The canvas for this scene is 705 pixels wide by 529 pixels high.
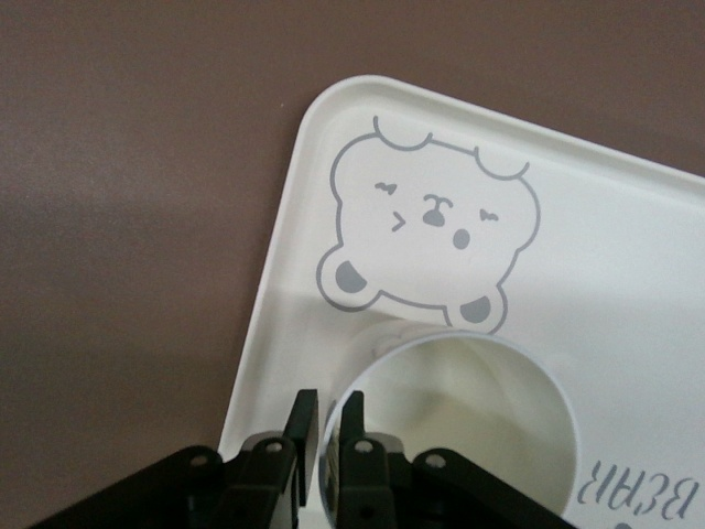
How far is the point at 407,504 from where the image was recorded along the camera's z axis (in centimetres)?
10.9

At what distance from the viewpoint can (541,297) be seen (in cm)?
20.9

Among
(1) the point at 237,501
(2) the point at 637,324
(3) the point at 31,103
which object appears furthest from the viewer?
(2) the point at 637,324

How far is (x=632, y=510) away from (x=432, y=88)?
0.779 ft

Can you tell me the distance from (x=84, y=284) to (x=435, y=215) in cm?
16.2

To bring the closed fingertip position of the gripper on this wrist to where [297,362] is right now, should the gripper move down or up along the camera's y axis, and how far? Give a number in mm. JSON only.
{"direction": "up", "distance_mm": 20}

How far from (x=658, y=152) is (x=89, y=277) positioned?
0.28 metres

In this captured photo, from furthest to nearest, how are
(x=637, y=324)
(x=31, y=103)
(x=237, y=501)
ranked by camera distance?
1. (x=637, y=324)
2. (x=31, y=103)
3. (x=237, y=501)

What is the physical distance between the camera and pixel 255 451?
0.386 feet

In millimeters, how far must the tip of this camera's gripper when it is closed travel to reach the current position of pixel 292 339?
47

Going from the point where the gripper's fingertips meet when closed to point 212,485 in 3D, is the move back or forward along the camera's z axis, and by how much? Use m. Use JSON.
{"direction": "back", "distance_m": 0.057}

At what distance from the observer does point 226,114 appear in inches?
7.54

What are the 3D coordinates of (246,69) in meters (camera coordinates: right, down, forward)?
(-0.050, -0.090, 0.192)

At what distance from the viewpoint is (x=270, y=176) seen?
0.639 ft

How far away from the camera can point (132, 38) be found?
0.610ft

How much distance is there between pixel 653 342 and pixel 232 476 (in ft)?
0.70

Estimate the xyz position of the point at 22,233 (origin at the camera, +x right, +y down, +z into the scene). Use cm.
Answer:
(-14.5, -1.6, 18.4)

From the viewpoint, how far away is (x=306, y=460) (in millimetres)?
133

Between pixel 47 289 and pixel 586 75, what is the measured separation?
10.72 inches

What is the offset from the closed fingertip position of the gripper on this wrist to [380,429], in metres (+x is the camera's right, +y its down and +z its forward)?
(0.022, 0.014, 0.039)

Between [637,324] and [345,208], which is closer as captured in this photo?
[345,208]

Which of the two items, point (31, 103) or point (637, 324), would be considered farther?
point (637, 324)

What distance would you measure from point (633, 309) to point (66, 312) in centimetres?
27.1

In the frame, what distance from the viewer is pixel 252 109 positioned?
0.633 feet

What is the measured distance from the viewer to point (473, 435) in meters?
0.19

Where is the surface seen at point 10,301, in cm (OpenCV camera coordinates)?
(-15.0, 1.4, 18.4)

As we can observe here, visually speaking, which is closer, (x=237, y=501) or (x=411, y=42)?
(x=237, y=501)
